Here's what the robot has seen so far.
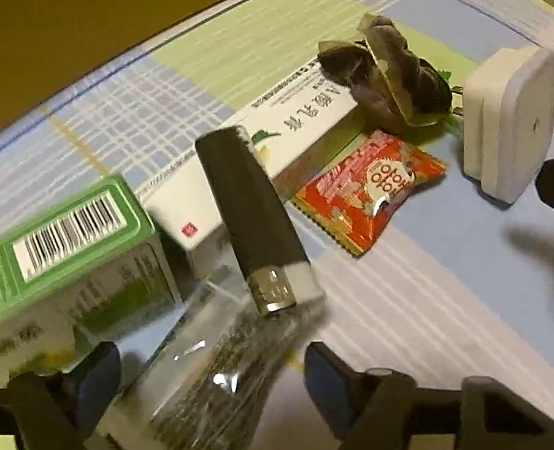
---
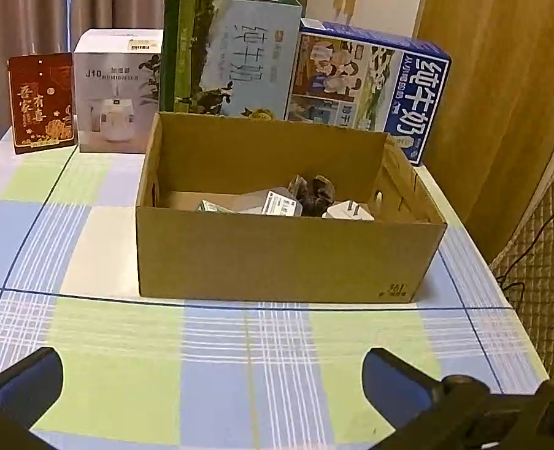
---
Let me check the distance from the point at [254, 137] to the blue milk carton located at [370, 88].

~26.5 cm.

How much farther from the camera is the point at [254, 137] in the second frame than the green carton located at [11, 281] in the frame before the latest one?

50.6 cm.

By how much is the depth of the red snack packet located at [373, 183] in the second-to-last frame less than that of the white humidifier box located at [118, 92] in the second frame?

46.6 cm.

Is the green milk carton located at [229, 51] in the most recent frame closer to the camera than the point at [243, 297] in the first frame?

No.

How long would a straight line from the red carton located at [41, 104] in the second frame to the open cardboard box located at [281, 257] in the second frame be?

~47.5 cm.

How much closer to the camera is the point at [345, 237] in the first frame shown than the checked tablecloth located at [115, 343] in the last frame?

25.6 cm.

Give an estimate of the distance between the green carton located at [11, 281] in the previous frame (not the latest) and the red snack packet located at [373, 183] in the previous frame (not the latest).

~14.9 cm.

